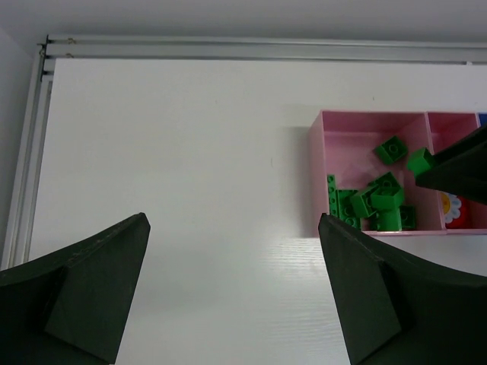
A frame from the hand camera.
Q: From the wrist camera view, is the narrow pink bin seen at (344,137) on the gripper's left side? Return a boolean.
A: False
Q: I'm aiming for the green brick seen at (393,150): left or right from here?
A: right
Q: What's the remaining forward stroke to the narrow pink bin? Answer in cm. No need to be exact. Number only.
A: 27
